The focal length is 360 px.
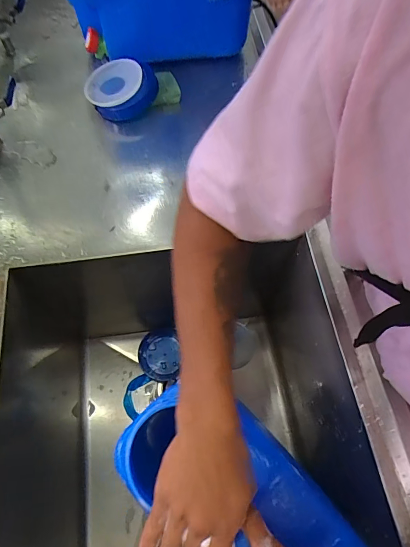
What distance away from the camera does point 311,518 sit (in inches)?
16.04

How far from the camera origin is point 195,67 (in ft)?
2.335

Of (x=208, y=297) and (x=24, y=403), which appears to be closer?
(x=208, y=297)

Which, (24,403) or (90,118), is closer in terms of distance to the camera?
(90,118)

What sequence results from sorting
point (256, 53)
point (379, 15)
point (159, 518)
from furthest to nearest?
point (256, 53) > point (159, 518) > point (379, 15)

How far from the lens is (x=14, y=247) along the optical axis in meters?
0.545

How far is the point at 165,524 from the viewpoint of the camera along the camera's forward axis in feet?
1.076

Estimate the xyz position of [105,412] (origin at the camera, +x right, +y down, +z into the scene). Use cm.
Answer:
(-22.7, 31.7, 80.6)

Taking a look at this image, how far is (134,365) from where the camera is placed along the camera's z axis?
0.857m

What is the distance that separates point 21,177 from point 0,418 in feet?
1.679

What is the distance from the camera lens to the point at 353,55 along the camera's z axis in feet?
0.559

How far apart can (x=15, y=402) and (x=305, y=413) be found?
0.645 m

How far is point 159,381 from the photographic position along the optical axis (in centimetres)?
84.5

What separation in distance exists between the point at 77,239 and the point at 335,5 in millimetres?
471

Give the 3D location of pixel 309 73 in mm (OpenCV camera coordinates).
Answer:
(54, -103, 193)

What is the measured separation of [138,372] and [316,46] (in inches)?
30.77

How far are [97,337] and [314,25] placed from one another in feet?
2.655

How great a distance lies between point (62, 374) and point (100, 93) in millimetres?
619

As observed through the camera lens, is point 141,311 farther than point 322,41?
Yes

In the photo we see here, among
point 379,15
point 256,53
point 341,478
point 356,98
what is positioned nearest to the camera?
point 379,15

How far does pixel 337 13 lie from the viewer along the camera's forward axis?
0.170m

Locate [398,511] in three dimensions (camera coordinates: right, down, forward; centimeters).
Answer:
(21.7, 26.9, 41.1)

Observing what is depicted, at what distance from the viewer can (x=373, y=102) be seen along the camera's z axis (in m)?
0.179
